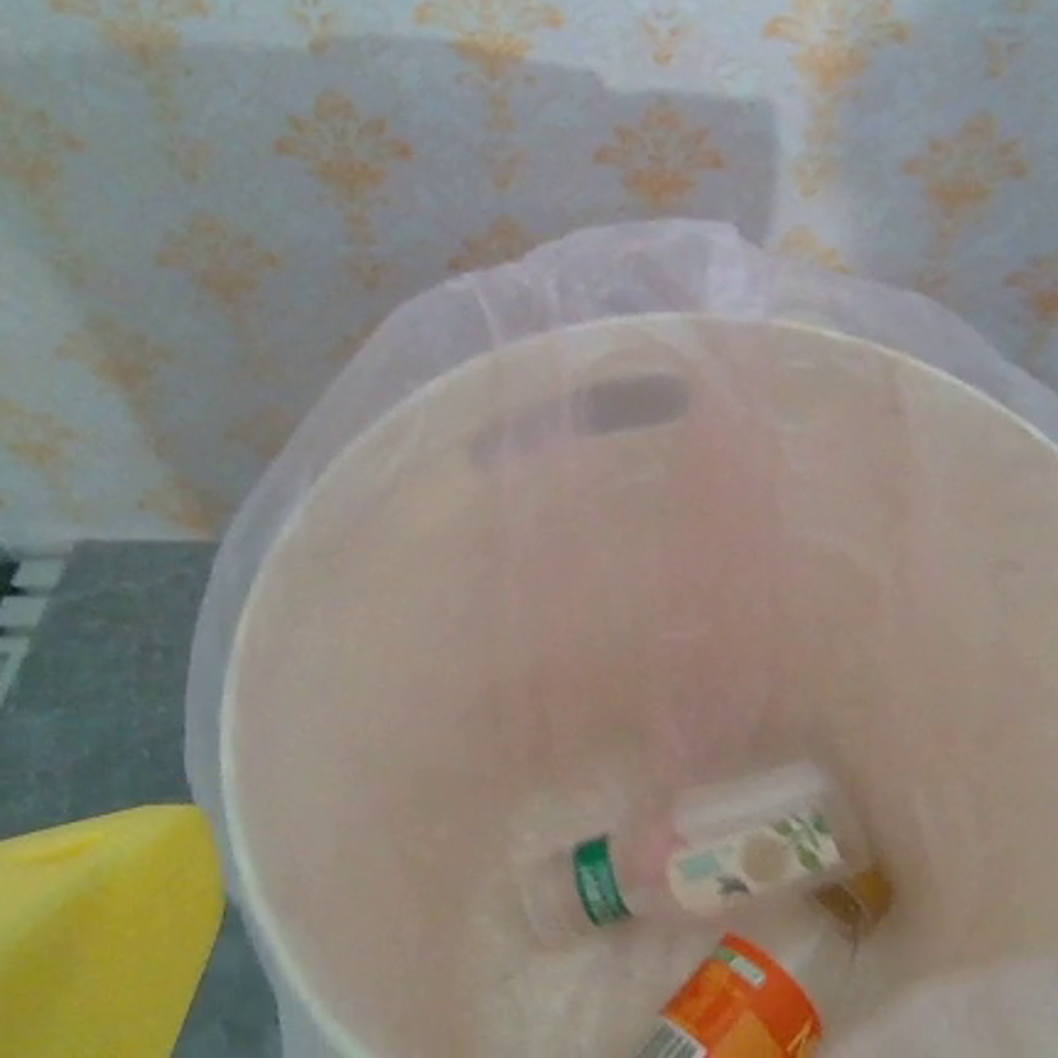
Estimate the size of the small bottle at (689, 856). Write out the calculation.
Real size ≈ 15.7 cm
Edges: (526, 903), (852, 811)
Apparent size = √((852 - 526)² + (903 - 811)²) = 339 px
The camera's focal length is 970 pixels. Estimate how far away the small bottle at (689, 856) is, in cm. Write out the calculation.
Distance = focal length × real size / apparent size = 970 × 15.7 / 339 = 44.9 cm
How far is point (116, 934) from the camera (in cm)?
8.0
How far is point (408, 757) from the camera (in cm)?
37.4
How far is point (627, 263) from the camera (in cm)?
33.1
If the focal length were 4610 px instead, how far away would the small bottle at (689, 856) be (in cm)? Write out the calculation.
Distance = focal length × real size / apparent size = 4610 × 15.7 / 339 = 213.5 cm
